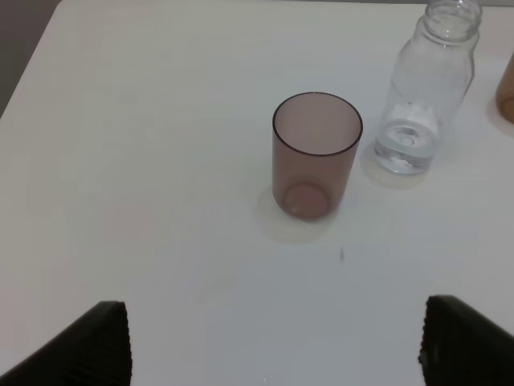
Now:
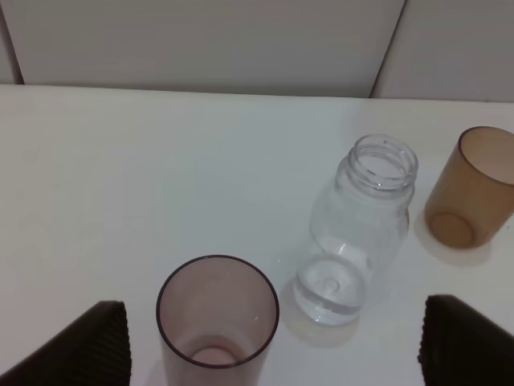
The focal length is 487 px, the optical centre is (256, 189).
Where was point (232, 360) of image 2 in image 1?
[322, 189]
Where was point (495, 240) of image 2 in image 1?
out of view
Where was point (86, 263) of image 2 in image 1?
[209, 124]
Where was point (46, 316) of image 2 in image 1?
[183, 156]
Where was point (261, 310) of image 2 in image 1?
[347, 136]
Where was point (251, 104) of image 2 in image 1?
[341, 12]
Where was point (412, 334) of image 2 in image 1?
[474, 184]
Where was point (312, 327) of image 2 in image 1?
[388, 175]
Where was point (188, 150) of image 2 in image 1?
[286, 48]
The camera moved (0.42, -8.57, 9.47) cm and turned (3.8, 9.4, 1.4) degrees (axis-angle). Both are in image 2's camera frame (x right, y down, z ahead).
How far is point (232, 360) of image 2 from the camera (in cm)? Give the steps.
Match in image 1: (322, 189)
Lens distortion: small
With the camera's turn undone = (322, 189) rotated by (-3.8, -9.4, -1.4) degrees = (242, 221)
Parallax in y = 221 - 360 = -139 px
Pixels from centre = 221 - 189 = 32 px
Depth = (focal length · move down - pixels from centre · move ahead) / parallax = (487 · (-8.57) - 32 · 9.47) / (-139) = (-4173.59 - 303.04) / (-139) = -4476.63 / (-139) = 32.2 cm
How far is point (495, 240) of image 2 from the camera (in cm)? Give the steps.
Match in image 1: out of view, so can't triangulate
Estimated depth ≈ 43.9 cm
